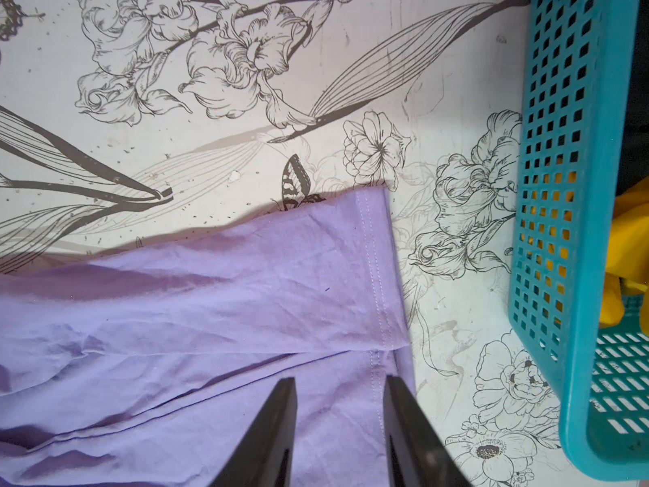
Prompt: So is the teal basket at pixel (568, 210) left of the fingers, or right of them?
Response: Right.

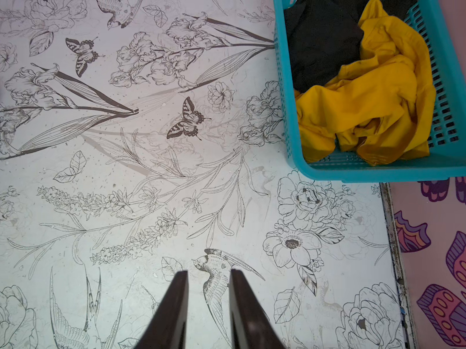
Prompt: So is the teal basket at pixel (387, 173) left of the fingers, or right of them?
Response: Right.

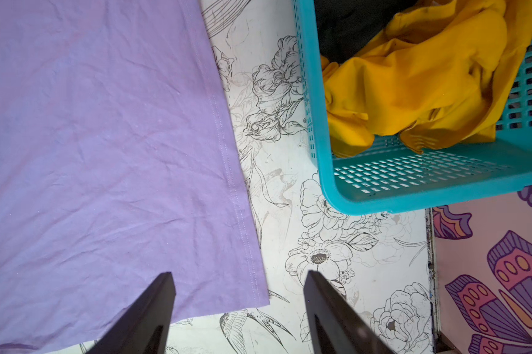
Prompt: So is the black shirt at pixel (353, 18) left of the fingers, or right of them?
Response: Right.

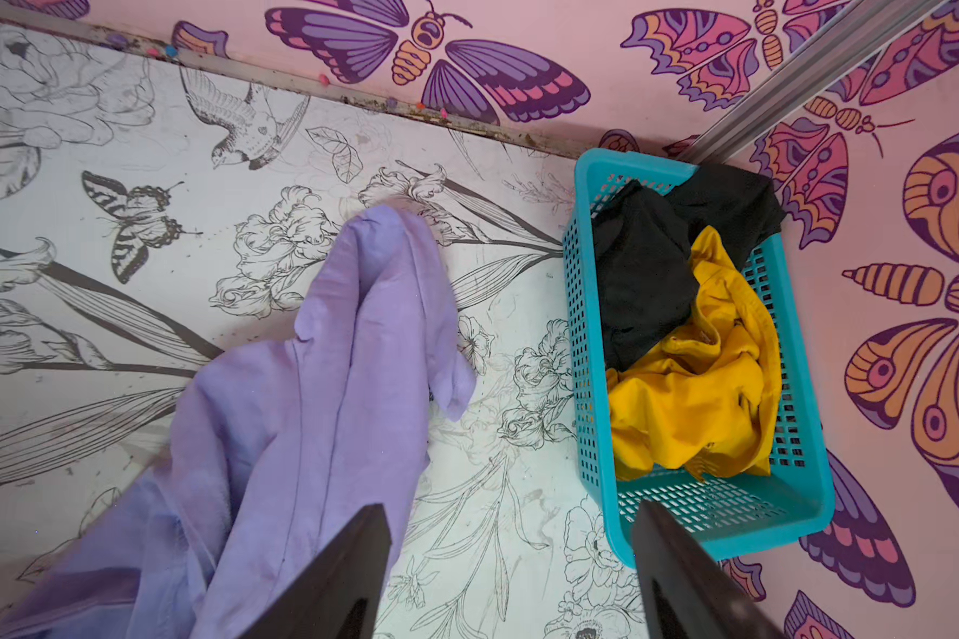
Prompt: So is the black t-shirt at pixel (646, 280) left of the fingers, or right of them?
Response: Right.

